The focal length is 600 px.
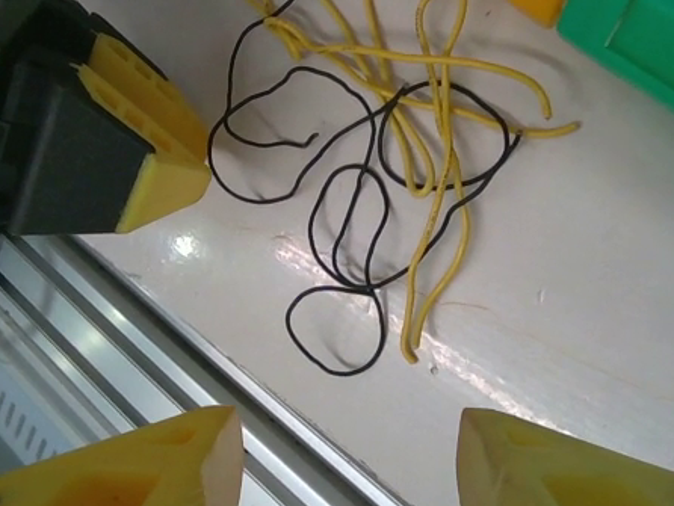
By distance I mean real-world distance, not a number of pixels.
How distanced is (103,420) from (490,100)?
0.26 m

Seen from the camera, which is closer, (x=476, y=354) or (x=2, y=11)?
(x=2, y=11)

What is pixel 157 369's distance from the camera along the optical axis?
302 millimetres

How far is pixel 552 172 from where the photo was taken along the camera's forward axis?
7.97 inches

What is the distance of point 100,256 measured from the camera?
31.6cm

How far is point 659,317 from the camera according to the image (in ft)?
0.63

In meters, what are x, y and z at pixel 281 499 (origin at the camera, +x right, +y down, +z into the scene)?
(-0.025, 0.110, 0.272)

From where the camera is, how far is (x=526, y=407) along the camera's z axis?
214 mm

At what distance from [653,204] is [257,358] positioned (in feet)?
0.56

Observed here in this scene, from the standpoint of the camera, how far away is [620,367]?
0.650ft

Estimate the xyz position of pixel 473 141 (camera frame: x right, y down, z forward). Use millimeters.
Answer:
(50, -41, 214)

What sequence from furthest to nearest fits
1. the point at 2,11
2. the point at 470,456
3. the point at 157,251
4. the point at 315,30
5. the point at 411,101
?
the point at 157,251
the point at 315,30
the point at 411,101
the point at 2,11
the point at 470,456

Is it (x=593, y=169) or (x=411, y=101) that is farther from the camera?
(x=411, y=101)

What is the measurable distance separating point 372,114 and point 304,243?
0.204ft

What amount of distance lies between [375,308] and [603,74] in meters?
0.12

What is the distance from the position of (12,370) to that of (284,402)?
0.644ft

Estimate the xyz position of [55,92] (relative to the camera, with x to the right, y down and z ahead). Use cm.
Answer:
(-8.7, -4.9, 18.1)

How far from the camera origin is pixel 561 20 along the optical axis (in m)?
0.16

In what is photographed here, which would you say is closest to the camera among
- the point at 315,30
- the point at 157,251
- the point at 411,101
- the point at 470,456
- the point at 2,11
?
the point at 470,456

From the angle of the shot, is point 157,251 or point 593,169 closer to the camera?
point 593,169

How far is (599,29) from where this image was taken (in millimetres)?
156

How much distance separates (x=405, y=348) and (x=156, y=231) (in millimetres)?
140

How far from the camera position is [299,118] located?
24.9cm
